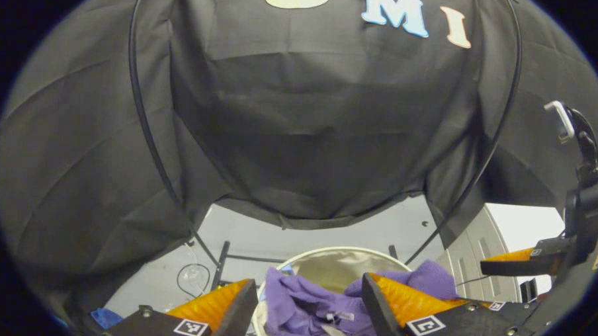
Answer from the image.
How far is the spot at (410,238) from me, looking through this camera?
Looks like 1056 millimeters.
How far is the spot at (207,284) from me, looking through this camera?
Looks like 844 millimeters.
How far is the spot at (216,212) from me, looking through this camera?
Looks like 1181 millimeters.
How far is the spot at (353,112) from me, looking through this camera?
Looks like 790 millimeters.
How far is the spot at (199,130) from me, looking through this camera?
Looks like 903 millimeters.
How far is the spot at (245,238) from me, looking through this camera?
Looks like 1064 millimeters.
